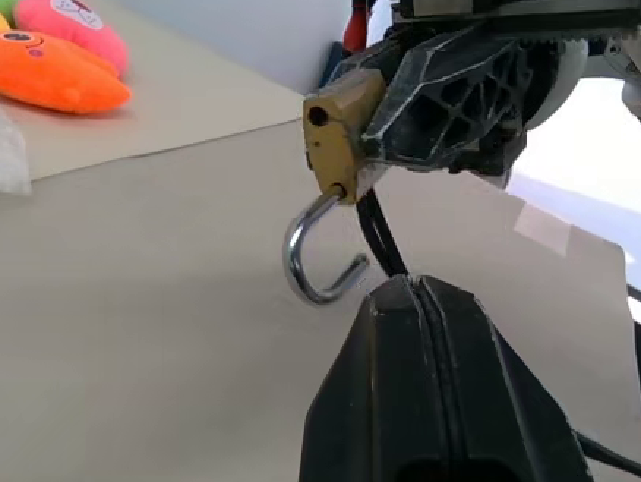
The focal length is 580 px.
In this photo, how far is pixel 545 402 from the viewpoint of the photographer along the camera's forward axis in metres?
0.065

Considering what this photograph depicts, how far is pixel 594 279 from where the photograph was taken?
52.9 cm

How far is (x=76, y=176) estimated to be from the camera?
387 millimetres

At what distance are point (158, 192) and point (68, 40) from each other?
22.7 cm

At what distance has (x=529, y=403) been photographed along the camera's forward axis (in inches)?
2.53

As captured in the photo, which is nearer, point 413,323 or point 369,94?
point 413,323

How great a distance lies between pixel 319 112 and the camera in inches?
4.94

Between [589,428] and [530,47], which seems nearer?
[530,47]

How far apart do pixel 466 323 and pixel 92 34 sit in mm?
563

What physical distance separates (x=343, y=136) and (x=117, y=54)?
52.0 centimetres

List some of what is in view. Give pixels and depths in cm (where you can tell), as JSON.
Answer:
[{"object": "brass padlock", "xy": [334, 139], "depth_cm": 12.3}, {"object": "shackle", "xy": [319, 254]}]

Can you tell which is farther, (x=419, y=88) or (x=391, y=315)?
(x=419, y=88)

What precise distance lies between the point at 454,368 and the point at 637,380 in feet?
1.277

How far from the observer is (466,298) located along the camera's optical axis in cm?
8.3

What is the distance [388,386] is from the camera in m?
0.065

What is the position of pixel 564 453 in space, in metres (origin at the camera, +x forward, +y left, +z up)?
(0.060, -0.027, -0.023)

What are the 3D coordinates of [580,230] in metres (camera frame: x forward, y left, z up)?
(0.662, -0.308, 0.013)

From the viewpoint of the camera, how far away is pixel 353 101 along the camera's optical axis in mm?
123
